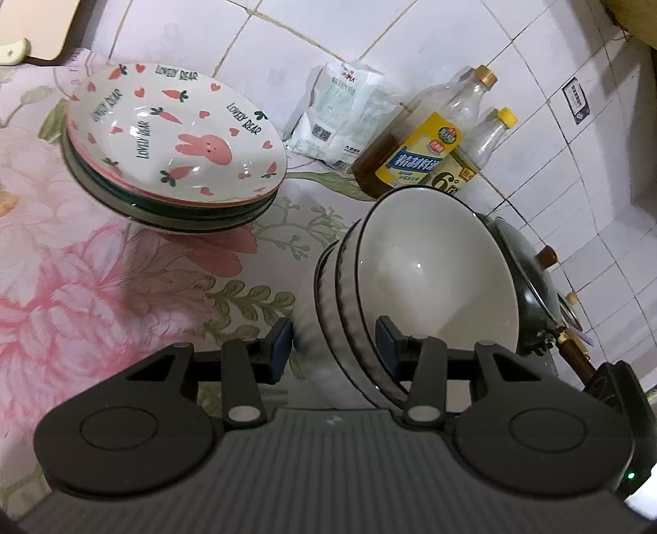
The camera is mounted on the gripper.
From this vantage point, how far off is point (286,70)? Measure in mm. roughly 332 millimetres
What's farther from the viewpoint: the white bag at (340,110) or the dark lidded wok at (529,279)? the dark lidded wok
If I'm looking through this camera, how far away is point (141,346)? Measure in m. roughly 0.144 metres
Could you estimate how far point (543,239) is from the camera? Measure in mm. roughly 732 millimetres
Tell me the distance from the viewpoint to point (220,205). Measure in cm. roughly 18.0 centimetres
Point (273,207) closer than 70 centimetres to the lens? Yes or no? yes
